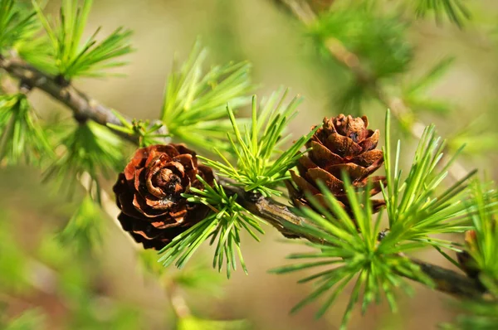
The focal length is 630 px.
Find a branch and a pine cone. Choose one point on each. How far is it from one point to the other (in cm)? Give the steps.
Branch: at (285, 217), depth ≈ 14.0 cm
Pine cone: at (159, 193), depth ≈ 14.6 cm
Difference in the image plane ≈ 2.9 cm
Depth difference = 14.6 - 14.0 = 0.6 cm
Total distance = √(difference in the image plane² + depth difference²) = √(2.9² + 0.6²) = 3.0 cm
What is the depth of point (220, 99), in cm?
17.6
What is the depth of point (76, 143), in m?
0.186
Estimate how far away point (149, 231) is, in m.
0.149
